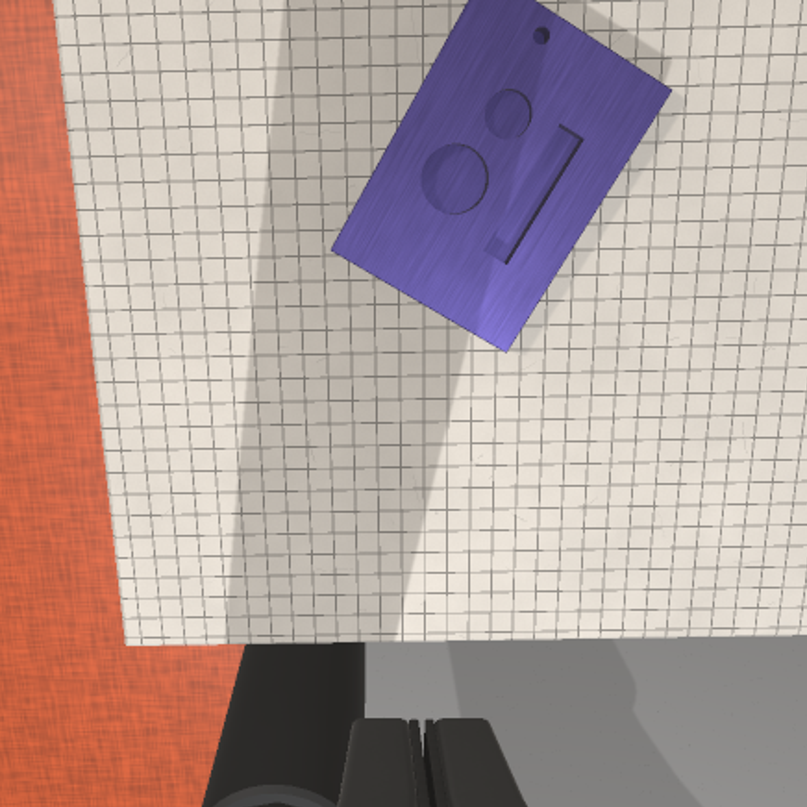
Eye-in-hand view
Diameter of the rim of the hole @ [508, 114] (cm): 1.9 centimetres
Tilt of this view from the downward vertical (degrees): 14°
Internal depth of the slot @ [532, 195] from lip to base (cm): 1.0 centimetres
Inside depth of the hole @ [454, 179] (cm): 1.0 centimetres
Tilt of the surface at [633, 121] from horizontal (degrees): 0°
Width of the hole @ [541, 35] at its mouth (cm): 0.7 centimetres
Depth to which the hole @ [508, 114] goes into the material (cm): 0.6 centimetres
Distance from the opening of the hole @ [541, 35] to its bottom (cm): 1.2 centimetres
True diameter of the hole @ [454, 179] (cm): 2.8 centimetres
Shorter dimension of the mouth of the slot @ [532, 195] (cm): 1.2 centimetres
